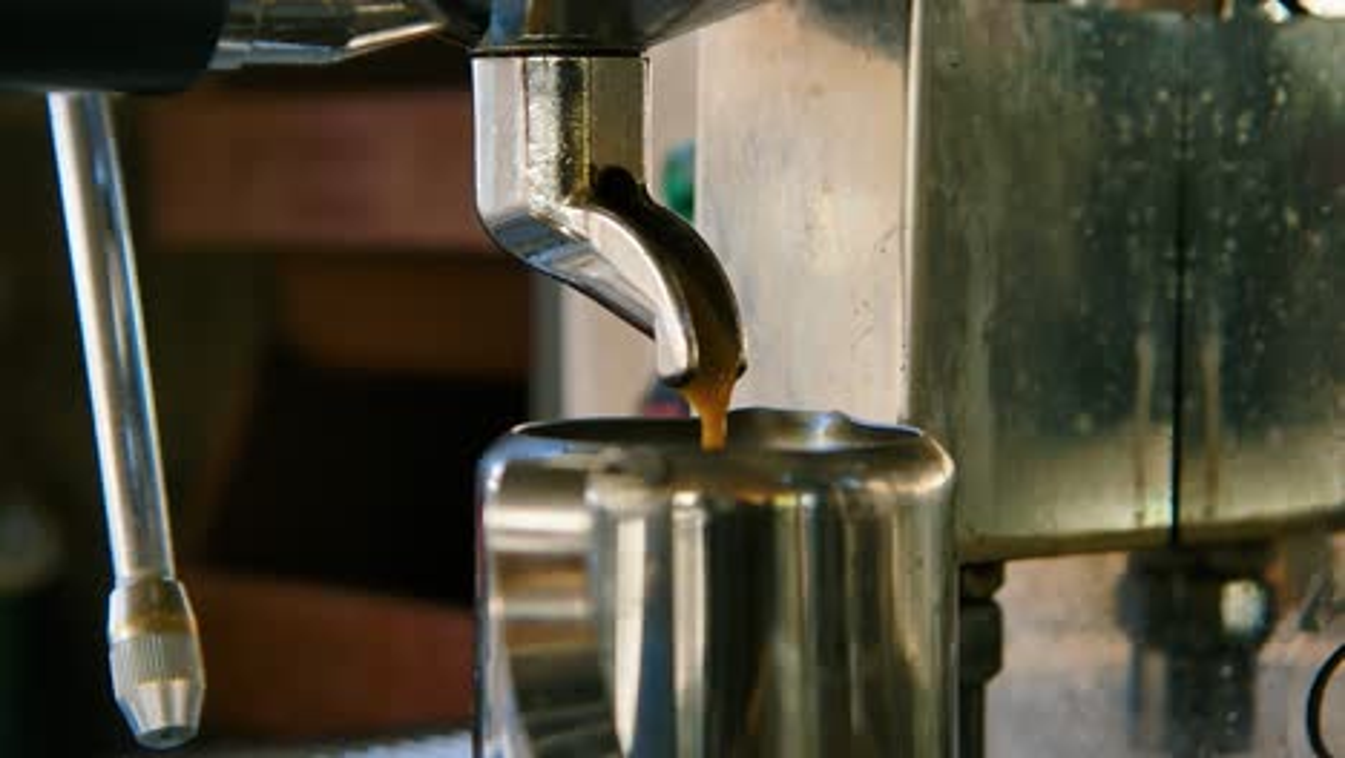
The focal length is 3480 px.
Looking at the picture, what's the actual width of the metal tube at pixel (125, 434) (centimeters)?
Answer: Approximately 0.9 centimetres
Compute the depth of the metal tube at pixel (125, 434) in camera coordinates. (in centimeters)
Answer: Approximately 55.8 centimetres
